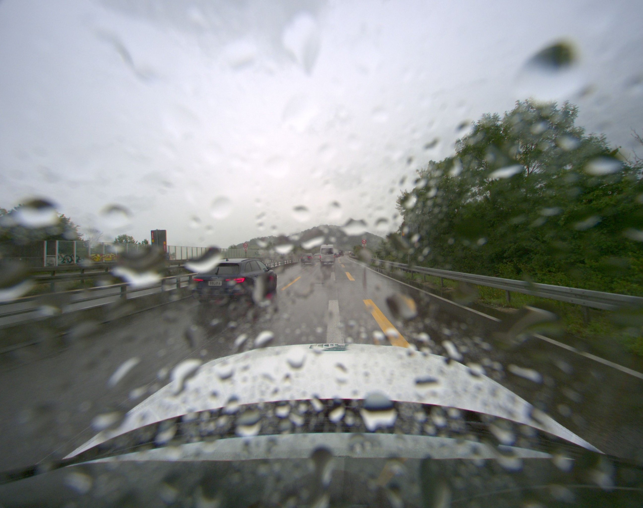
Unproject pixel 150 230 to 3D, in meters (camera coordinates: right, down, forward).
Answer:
(-14.31, -1.81, 19.65)

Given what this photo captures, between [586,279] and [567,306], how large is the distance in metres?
4.00

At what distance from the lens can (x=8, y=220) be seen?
3063 centimetres

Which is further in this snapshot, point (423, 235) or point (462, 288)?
point (423, 235)

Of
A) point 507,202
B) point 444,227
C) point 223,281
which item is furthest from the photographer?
point 444,227

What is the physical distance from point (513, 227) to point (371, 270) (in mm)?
26485

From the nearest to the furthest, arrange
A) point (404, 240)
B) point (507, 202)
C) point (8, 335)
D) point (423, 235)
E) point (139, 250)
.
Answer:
point (8, 335), point (507, 202), point (404, 240), point (423, 235), point (139, 250)

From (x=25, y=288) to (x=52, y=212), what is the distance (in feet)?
109

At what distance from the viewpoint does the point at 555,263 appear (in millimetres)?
9143

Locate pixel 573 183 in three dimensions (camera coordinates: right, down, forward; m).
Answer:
(9.40, -2.60, 9.15)

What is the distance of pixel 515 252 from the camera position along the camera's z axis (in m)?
12.3

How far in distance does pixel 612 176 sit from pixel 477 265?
644cm

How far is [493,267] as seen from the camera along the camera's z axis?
510 inches

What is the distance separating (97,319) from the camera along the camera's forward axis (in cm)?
549

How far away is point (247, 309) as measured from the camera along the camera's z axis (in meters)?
6.53

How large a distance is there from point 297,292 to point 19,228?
43.8 m

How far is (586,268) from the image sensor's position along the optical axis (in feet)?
26.5

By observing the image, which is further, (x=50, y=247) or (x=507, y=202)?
(x=50, y=247)

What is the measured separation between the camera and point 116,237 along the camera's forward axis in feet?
185

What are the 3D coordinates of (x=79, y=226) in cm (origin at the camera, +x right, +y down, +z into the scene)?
(-3986, -417, 3893)

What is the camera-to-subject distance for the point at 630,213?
7659 mm

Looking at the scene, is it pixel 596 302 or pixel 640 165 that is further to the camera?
pixel 640 165

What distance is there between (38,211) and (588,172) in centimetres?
5310
